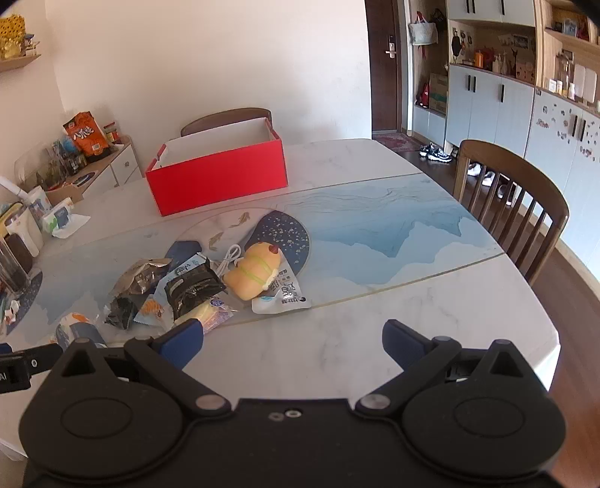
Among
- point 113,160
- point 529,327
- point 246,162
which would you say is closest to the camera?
point 529,327

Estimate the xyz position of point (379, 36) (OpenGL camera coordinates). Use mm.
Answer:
(943, 2438, -2284)

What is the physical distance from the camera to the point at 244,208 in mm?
526

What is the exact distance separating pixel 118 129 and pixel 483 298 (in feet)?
5.236

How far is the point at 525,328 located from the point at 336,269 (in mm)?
278

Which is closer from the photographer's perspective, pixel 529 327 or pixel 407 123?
pixel 529 327

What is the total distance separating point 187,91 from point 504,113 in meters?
2.143

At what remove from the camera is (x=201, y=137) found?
646 mm

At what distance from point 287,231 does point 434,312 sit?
0.262 meters

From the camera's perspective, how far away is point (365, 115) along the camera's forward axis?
135.4 cm

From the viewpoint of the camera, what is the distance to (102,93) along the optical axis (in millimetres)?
977

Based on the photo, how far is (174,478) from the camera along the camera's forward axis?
33 millimetres

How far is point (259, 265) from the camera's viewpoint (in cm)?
32.0

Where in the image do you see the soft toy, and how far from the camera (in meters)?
(255, 274), 0.316 meters

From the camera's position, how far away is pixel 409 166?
0.611 m

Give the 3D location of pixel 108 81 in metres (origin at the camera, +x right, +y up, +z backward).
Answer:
(-0.926, 0.871, -0.948)

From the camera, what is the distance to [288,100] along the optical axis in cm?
124.6

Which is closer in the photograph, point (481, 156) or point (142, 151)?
point (481, 156)
